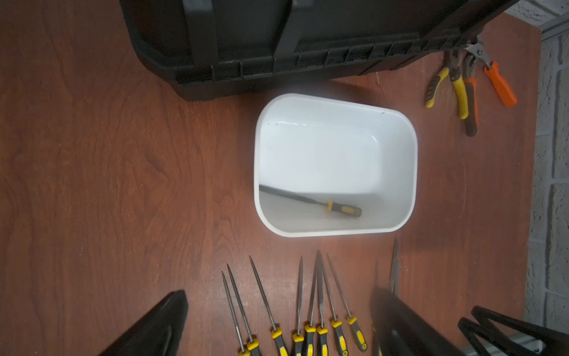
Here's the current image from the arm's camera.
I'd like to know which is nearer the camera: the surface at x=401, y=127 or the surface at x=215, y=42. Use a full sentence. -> Comparing the surface at x=401, y=127 and the surface at x=215, y=42, the smaller distance from the camera belongs to the surface at x=215, y=42.
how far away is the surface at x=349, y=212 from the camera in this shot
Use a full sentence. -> The picture puts the surface at x=349, y=212 at a depth of 32.3 cm.
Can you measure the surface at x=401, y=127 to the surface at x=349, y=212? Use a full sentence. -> Between the surface at x=401, y=127 and the surface at x=349, y=212, the distance is 14.4 cm.
